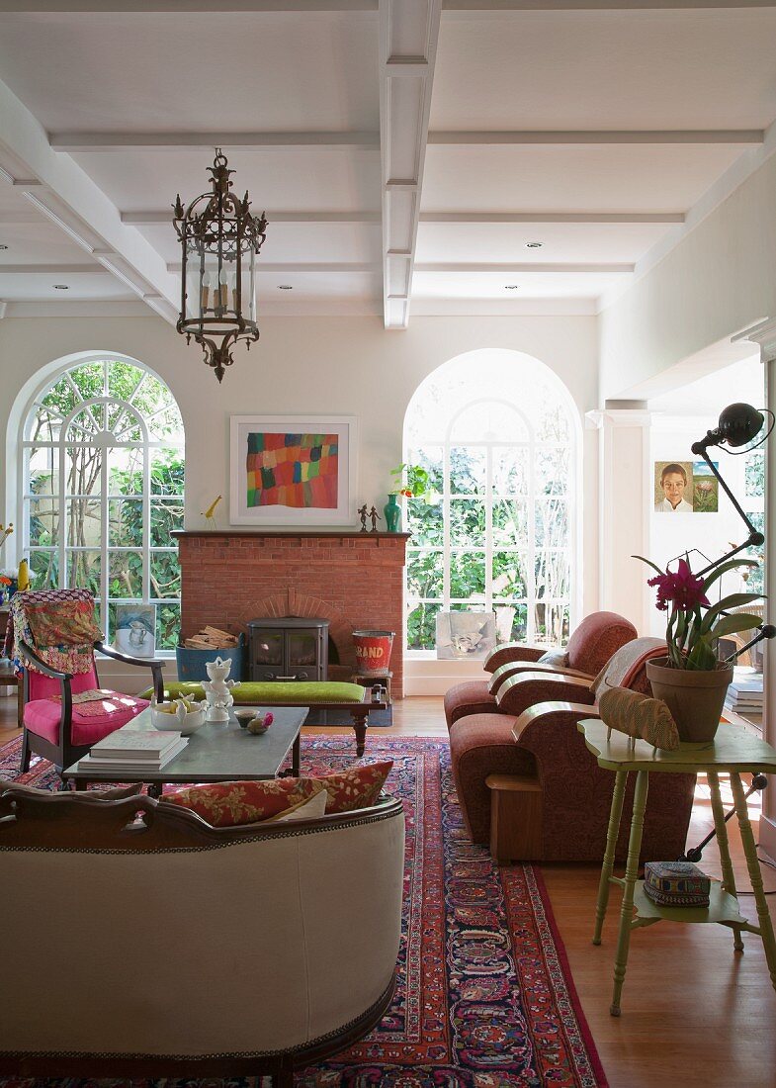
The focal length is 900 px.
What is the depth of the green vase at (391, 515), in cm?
706.2
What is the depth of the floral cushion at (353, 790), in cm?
223.0
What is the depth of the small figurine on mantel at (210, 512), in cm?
717.6
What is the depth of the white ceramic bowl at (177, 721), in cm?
410.5
